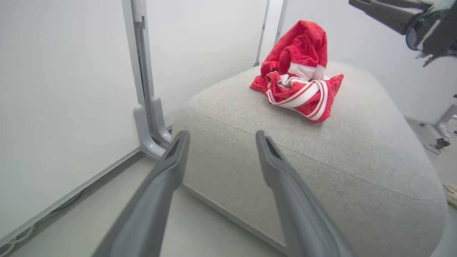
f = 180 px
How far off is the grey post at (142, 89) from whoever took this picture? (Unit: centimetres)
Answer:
About 58.4 centimetres from the camera.
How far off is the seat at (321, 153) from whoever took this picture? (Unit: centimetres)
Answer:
About 29.1 centimetres from the camera.
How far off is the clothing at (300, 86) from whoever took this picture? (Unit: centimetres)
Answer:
About 31.7 centimetres from the camera.
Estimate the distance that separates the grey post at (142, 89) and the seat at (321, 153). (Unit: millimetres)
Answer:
My estimate is 552 millimetres.
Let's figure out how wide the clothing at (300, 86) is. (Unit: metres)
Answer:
Best guess: 0.173 metres.
